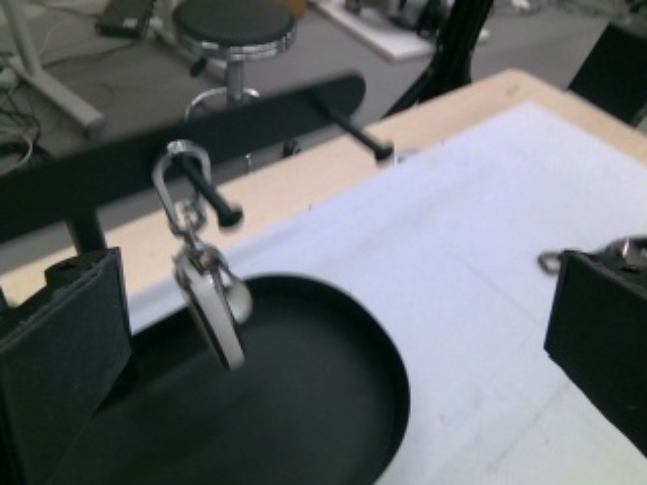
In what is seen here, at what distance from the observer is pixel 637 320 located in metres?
0.076

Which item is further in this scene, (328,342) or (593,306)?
(328,342)

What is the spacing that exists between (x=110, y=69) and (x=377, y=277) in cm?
170.1

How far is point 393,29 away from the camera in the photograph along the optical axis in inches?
82.93

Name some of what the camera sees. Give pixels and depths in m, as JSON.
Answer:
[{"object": "black tray", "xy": [340, 403], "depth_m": 0.288}, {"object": "rack peg", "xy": [209, 199], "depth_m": 0.136}, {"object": "keychain", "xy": [207, 294], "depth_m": 0.188}]

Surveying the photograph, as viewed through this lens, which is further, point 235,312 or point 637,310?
point 235,312

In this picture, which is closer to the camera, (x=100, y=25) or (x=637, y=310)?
(x=637, y=310)

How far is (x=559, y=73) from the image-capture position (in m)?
2.118

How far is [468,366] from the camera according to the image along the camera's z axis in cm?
32.6

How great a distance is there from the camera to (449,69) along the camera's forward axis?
135.6 centimetres

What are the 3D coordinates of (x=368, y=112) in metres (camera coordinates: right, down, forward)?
(0.170, -0.499, 1.687)

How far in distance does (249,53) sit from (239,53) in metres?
0.025

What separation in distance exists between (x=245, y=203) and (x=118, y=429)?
23.2cm

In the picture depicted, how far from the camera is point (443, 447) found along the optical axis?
0.932ft

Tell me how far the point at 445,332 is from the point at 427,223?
0.118m

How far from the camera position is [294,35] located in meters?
1.101

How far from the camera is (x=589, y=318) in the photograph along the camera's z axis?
3.40 inches

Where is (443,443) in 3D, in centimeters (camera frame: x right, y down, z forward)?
(7.6, 12.9, 28.5)
